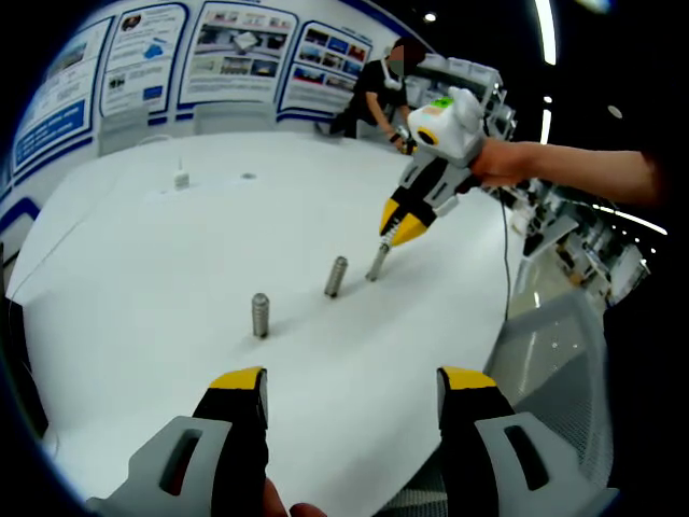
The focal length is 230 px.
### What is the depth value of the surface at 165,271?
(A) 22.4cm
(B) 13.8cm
A

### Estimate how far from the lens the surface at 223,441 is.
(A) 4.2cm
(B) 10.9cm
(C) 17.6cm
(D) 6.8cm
A

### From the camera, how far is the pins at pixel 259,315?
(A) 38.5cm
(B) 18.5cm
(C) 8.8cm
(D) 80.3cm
B

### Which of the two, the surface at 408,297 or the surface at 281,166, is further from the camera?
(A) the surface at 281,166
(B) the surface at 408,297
A

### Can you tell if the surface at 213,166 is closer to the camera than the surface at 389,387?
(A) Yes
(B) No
B

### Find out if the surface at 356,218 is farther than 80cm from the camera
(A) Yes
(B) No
B

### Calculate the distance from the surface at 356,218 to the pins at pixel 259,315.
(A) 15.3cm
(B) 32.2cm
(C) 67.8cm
B

